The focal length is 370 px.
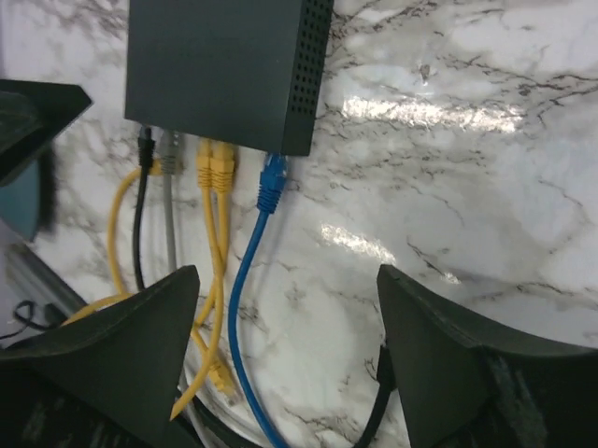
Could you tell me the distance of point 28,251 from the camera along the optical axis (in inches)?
21.33

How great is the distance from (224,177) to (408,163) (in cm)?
11.4

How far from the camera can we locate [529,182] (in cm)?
14.2

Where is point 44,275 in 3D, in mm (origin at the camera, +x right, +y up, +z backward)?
(-362, -70, -510)

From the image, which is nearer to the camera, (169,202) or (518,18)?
(518,18)

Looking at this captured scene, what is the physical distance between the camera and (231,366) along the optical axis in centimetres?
27.0

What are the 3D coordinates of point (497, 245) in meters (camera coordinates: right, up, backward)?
(0.082, -0.008, -0.152)

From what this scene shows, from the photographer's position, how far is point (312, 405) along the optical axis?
0.740ft

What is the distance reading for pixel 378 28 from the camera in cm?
17.2

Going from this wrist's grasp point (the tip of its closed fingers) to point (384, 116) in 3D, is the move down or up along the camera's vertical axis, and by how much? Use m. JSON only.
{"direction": "up", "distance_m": 0.072}

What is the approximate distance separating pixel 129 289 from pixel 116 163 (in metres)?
0.122

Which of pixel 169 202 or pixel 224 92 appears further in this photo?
pixel 169 202

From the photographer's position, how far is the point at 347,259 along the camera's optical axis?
7.79 inches

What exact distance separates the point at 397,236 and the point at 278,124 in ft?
0.264

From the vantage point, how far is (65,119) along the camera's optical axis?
202 millimetres

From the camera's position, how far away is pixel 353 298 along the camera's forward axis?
0.198 m

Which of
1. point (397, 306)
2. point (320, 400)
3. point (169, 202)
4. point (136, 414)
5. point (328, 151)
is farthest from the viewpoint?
point (169, 202)

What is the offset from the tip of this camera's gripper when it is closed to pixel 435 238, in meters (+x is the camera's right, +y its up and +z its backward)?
(0.067, 0.014, -0.018)

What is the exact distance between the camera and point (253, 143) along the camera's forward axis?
0.638ft

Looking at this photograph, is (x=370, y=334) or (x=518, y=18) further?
(x=370, y=334)

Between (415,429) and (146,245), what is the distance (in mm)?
285

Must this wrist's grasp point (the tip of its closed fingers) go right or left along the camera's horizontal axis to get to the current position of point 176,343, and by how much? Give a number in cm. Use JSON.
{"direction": "left", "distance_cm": 3.6}

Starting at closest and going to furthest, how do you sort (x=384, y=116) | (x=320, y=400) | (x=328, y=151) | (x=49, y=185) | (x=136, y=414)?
(x=136, y=414), (x=384, y=116), (x=328, y=151), (x=320, y=400), (x=49, y=185)

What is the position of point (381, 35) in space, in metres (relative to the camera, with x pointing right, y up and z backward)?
(0.038, 0.089, -0.171)

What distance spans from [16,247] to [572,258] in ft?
2.385

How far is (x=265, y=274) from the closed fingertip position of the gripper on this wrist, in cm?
9.0

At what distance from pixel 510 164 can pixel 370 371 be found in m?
0.124
